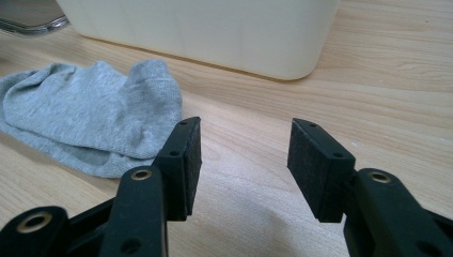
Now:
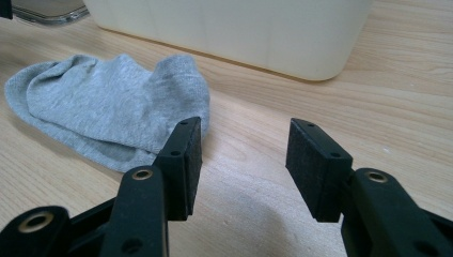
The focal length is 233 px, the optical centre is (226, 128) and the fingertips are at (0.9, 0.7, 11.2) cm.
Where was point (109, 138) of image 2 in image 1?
[84, 143]
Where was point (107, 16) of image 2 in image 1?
[86, 24]
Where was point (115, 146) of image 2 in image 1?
[92, 151]
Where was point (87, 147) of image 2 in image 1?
[63, 153]
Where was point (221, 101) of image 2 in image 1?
[197, 103]
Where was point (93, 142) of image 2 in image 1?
[69, 148]
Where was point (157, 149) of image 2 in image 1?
[130, 152]
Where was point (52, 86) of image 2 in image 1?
[31, 94]
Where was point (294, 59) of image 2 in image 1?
[266, 60]
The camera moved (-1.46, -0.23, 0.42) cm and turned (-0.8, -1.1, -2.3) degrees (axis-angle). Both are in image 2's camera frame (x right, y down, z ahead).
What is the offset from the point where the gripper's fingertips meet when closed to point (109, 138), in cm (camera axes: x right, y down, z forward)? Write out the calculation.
In image 1: (84, 143)
Lens distortion: small
Without the rotation = (84, 143) rotated by (0.8, 1.1, 2.3) degrees = (90, 134)
Shift in x = 90 - 109 = -19 px
Pixels from centre = 90 - 226 = -136 px
Depth = (focal length * move right - pixels from centre * move ahead) / shift = (233 * (-1.46) - (-136) * 0.42) / (-19) = (-340.18 - (-57.12)) / (-19) = -283.06 / (-19) = 14.9 cm
Right of the camera = (x - centre x) * depth / focal length = (109 - 226) * 14.9 / 233 = -7.5 cm
Down from the camera = (y - centre y) * depth / focal length = (138 - 128) * 14.9 / 233 = 0.6 cm
From the fingertips = (right, down, depth) - fingertips = (-7.5, 0.6, 14.9) - (0.9, 0.7, 11.2) = (-8.4, -0.1, 3.7) cm
Is that point where the fingertips would close? no
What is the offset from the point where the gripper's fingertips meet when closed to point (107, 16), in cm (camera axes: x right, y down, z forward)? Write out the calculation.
In image 1: (86, 24)
Lens distortion: small
Without the rotation = (86, 24) rotated by (0.8, 1.1, 2.3) degrees = (95, 16)
Shift in x = 95 - 107 = -12 px
Pixels from centre = 95 - 226 = -131 px
Depth = (focal length * move right - pixels from centre * move ahead) / shift = (233 * (-1.46) - (-131) * 0.42) / (-12) = (-340.18 - (-55.02)) / (-12) = -285.16 / (-12) = 23.8 cm
Right of the camera ~ -12.3 cm
Down from the camera ~ -11.5 cm
From the fingertips = (right, down, depth) - fingertips = (-12.3, -11.5, 23.8) - (0.9, 0.7, 11.2) = (-13.2, -12.2, 12.6) cm
Is that point where the fingertips would close? no
